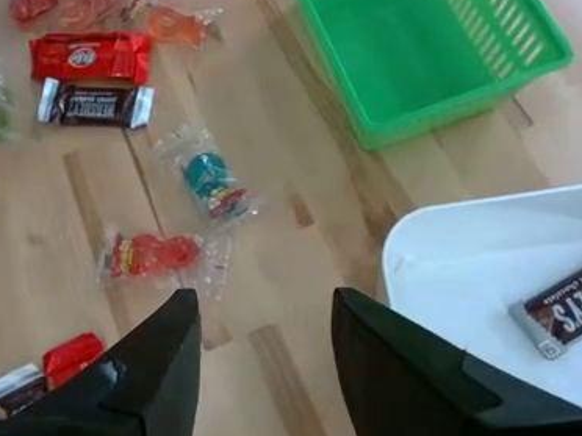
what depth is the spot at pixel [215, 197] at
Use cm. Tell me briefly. I'd estimate 31.0 cm.
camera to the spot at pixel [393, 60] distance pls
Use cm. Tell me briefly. Depth: 33.6 cm.
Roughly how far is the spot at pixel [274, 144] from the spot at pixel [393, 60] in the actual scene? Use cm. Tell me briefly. It's about 9.4 cm.
